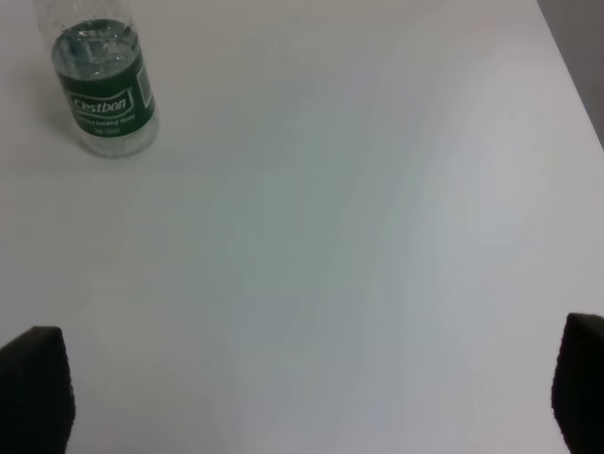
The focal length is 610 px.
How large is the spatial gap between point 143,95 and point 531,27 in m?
0.38

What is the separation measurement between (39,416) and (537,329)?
346 mm

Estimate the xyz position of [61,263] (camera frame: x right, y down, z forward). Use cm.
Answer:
(-14.8, 2.3, 38.0)

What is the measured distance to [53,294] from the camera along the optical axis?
36.7cm

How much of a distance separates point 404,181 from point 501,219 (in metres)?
0.07

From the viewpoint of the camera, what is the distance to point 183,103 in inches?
18.78

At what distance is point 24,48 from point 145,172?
0.537 ft

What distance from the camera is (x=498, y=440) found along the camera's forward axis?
13.57 inches

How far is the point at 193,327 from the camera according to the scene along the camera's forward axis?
36.5cm

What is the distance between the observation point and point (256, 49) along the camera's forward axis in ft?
1.73

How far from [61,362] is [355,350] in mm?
268

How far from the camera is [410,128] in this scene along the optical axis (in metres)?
0.49

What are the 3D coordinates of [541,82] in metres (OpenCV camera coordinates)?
(0.210, -0.127, 0.541)

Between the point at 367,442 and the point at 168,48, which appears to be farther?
the point at 168,48

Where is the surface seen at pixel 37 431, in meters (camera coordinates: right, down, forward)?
(-0.045, 0.035, 0.106)

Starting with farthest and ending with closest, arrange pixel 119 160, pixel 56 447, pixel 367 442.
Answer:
pixel 119 160, pixel 367 442, pixel 56 447

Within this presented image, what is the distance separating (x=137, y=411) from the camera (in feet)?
1.09

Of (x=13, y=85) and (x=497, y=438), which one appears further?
(x=13, y=85)

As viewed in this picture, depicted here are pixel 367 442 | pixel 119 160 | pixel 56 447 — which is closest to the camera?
pixel 56 447

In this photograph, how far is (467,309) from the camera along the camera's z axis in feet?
1.29

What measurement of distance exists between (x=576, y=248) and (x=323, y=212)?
180 mm

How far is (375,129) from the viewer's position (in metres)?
0.48

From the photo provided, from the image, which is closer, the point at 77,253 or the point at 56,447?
the point at 56,447
